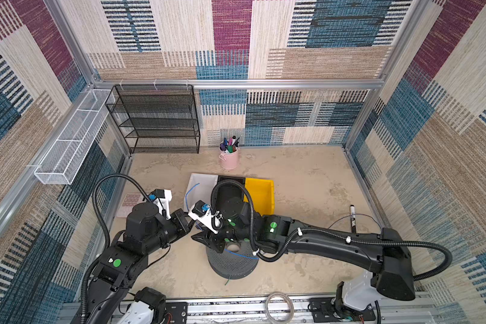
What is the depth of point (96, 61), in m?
0.90
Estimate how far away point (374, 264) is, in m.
0.43
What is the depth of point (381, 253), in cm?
42.7
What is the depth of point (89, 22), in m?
0.80
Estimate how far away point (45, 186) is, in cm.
70.8
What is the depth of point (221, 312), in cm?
75.7
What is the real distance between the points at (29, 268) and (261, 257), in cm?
65.1
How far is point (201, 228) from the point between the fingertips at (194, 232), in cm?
2.3
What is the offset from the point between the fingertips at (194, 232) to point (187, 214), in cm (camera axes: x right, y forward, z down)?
-0.6, -8.2, -6.9
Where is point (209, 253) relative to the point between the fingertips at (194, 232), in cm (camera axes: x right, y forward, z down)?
3.5, 12.5, 10.7
